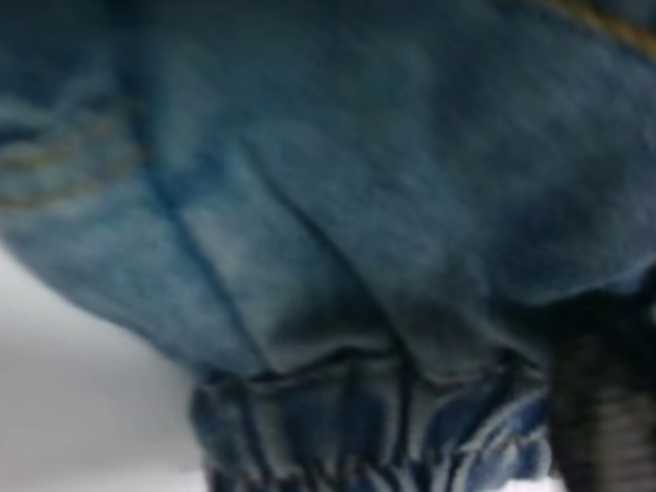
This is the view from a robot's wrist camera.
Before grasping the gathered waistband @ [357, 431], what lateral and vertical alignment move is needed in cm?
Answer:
right: 1.8 cm, down: 1.6 cm
